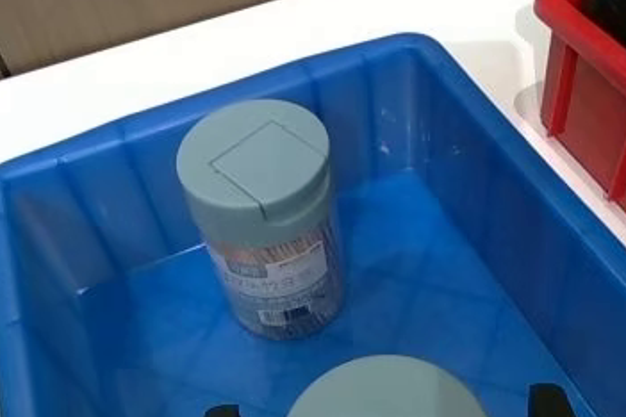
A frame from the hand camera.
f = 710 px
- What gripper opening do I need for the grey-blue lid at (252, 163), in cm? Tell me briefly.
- 4.4 cm, roughly.
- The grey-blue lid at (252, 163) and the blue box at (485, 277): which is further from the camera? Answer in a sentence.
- The blue box is the more distant one.
